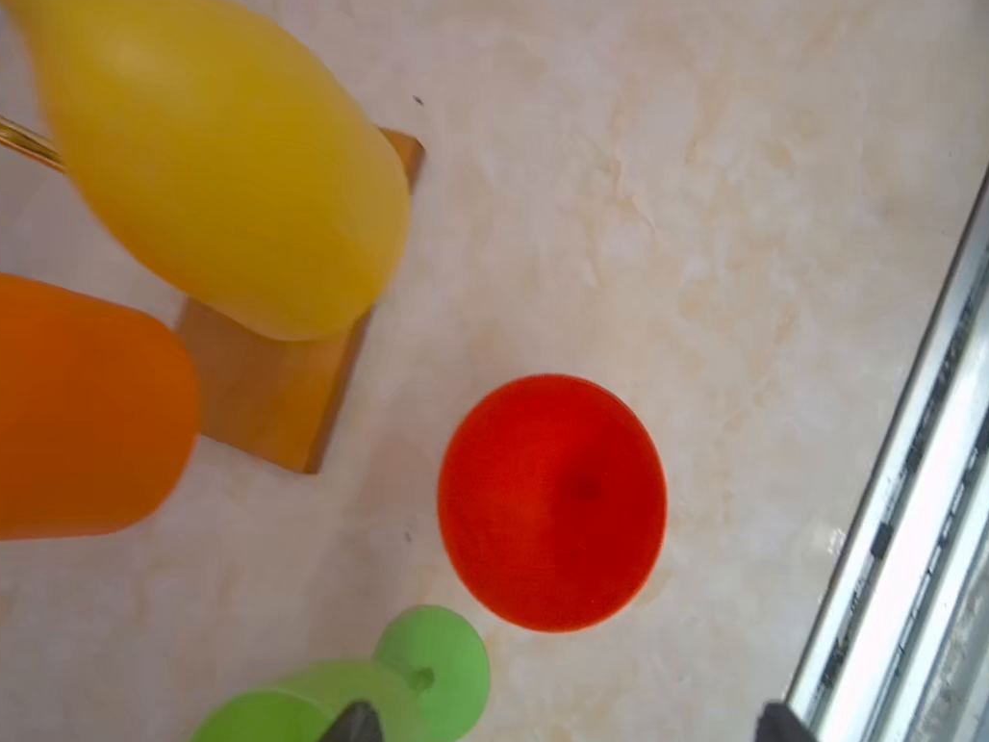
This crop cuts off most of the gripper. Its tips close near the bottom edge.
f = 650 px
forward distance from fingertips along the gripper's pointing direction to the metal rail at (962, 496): 23.0 cm
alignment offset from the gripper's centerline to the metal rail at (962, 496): 22.2 cm right; 13.3 cm down
